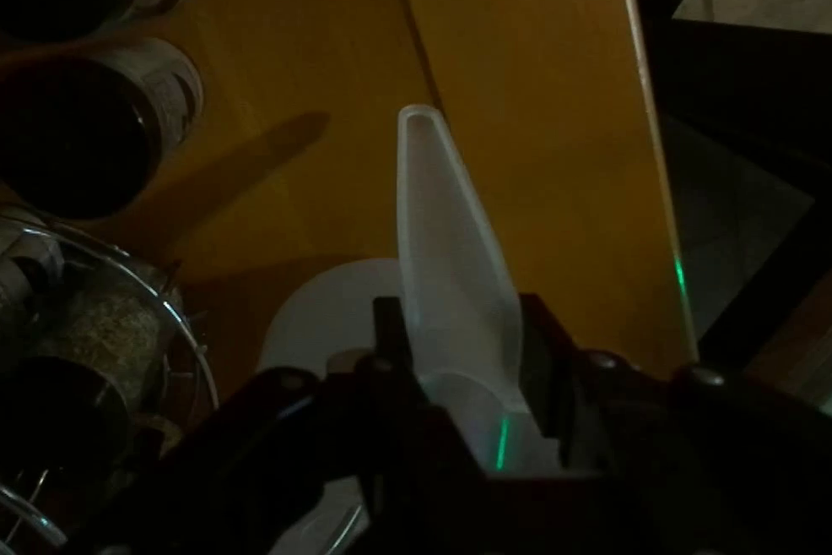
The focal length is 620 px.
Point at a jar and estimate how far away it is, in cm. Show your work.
Location: (93, 114)
Edges: (81, 57), (114, 212)
Apparent size = √((114 - 81)² + (212 - 57)²) = 158 px
True size ≈ 4.3 cm
Distance from the camera = focal length × true size / apparent size = 620 × 4.3 / 158 = 16.9 cm
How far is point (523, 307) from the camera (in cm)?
15.8
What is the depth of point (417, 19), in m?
0.239
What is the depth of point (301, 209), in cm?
26.9
